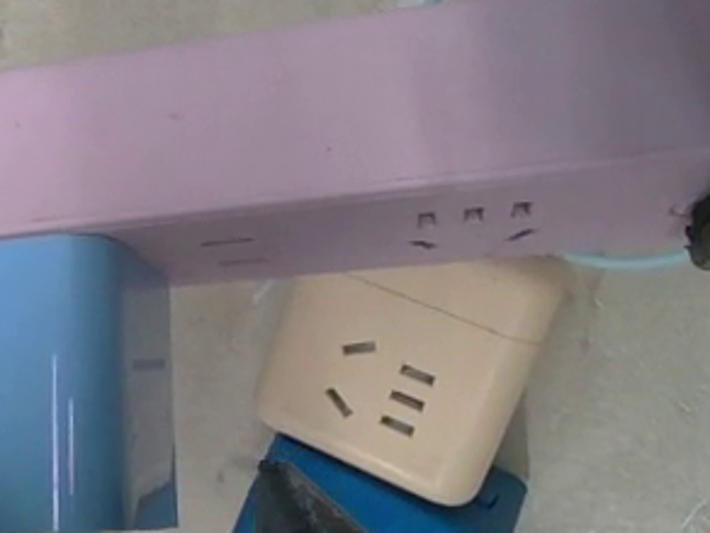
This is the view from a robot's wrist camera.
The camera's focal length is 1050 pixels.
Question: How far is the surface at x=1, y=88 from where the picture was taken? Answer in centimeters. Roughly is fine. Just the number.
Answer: 14

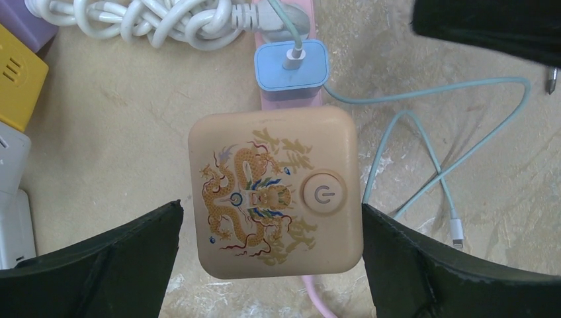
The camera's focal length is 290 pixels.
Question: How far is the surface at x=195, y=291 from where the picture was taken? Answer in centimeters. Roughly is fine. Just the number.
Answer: 24

